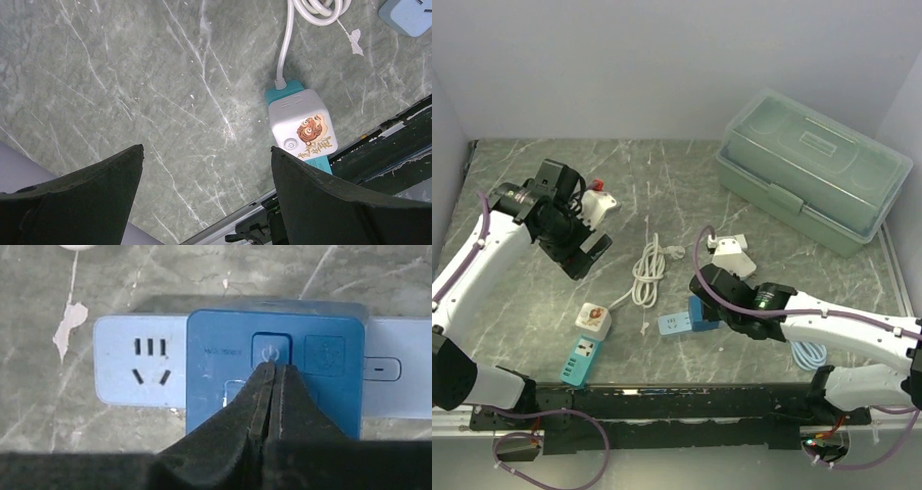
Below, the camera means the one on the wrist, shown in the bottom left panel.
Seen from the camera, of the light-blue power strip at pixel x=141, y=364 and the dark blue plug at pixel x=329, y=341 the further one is the light-blue power strip.
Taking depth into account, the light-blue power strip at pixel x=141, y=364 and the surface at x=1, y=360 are 10cm apart.
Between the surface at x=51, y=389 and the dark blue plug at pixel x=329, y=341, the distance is 19cm.
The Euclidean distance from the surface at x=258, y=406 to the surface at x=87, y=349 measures 19cm.
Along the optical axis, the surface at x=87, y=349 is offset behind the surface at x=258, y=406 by 17cm.
